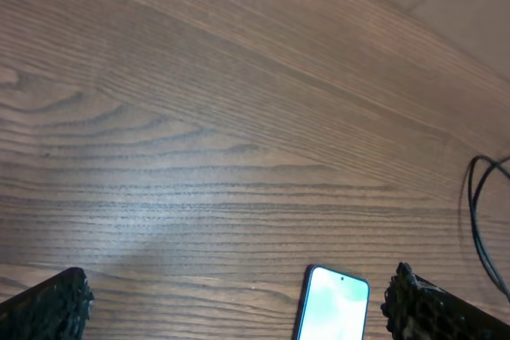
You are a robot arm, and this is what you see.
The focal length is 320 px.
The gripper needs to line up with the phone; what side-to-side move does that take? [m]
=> right: 0.079
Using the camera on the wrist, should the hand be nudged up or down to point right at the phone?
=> down
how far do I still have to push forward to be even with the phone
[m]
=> 0.127
